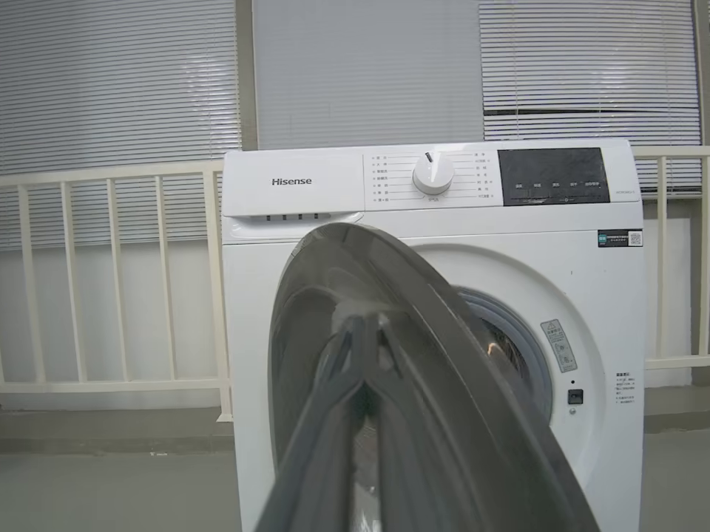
Report the depth value at the spot at pixel (252, 23). A rough figure will do. Reply in plain English.
=> 43 in.
What's the depth of the spot at pixel (668, 395) in this frame? A rough figure will do. Reply in plain English.
=> Around 45 in.
What is the depth value of the spot at pixel (296, 27)? A rough figure will do. Reply in plain English.
=> Close to 43 in.
